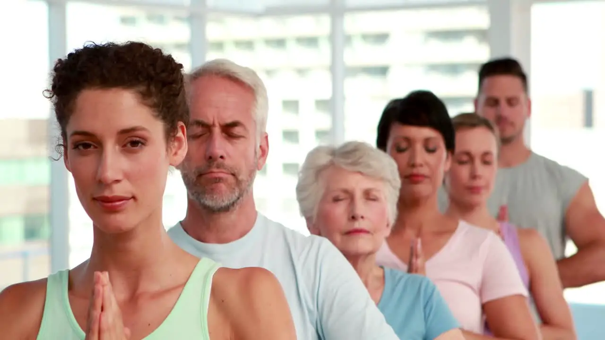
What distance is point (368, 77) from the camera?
11586mm

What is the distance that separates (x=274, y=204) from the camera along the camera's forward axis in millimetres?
11827

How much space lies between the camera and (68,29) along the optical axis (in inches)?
376

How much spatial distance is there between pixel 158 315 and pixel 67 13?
7049 millimetres

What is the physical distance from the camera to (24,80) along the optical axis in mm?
9478

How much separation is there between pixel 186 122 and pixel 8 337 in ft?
1.57

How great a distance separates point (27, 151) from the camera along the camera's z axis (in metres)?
9.98

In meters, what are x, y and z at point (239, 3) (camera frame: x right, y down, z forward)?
(-0.43, -1.14, 11.58)

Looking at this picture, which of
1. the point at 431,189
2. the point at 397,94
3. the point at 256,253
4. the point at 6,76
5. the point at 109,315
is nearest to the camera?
the point at 109,315

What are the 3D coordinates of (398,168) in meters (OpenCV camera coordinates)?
(0.28, 0.00, 4.93)

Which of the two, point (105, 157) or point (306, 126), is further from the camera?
point (306, 126)

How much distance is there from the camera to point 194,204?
377 centimetres

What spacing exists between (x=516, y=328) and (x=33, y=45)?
551cm

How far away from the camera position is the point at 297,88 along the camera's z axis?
38.9 ft

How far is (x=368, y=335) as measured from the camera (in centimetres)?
352

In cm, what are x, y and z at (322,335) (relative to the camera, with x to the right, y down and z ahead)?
(4, 36, 363)

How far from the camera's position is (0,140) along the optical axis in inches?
382

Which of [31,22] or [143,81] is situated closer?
[143,81]

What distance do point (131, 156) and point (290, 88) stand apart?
9.36 m

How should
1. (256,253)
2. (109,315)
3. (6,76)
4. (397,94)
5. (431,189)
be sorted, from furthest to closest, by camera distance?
(397,94)
(6,76)
(431,189)
(256,253)
(109,315)

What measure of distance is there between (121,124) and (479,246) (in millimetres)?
2330

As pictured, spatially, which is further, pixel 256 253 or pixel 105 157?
pixel 256 253

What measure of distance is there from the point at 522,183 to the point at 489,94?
0.52 meters
